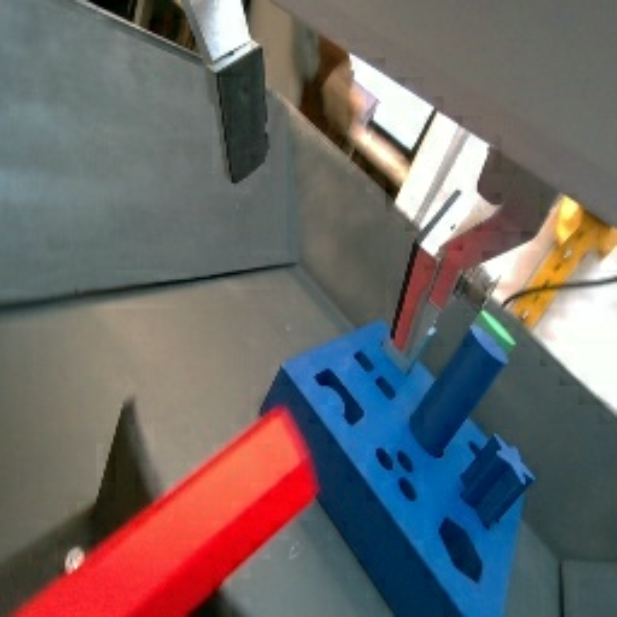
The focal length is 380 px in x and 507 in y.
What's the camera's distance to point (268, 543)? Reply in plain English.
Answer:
The depth at point (268, 543) is 28.6 centimeters.
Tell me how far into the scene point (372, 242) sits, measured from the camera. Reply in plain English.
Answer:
Point (372, 242) lies at roughly 57.9 centimeters from the camera.
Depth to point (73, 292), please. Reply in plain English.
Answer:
The estimated depth of point (73, 292) from the camera is 33.4 centimeters.
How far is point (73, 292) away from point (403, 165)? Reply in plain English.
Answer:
Point (73, 292) and point (403, 165) sit about 187.5 centimeters from each other.
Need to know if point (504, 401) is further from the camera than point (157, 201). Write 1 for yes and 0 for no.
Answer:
1
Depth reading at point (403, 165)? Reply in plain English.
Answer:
By my estimate, point (403, 165) is 196.6 centimeters from the camera.
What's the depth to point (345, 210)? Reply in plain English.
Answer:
Seen from the camera, point (345, 210) lies at a depth of 60.0 centimeters.
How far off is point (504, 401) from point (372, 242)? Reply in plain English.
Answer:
A straight line from point (372, 242) to point (504, 401) would be 24.9 centimeters long.
